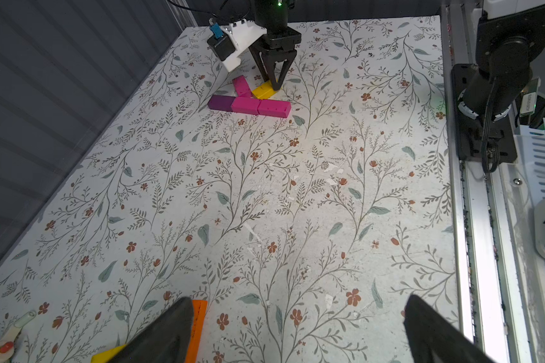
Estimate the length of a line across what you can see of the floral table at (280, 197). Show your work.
Real span ~ 70.2 cm
Opposite edges: (53, 197), (450, 197)
Span in pixels = 450 - 53 = 397 px
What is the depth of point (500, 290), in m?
0.25
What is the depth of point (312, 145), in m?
0.38
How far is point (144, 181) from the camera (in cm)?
40.4
